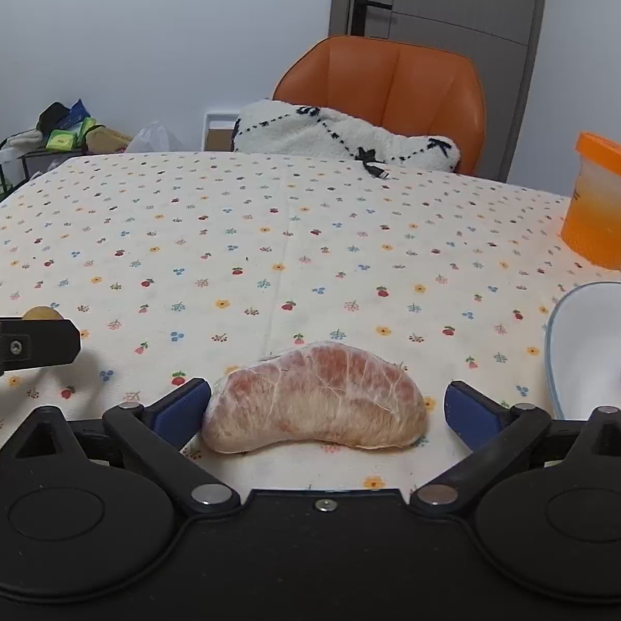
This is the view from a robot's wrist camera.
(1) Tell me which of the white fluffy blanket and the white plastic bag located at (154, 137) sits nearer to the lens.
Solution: white fluffy blanket
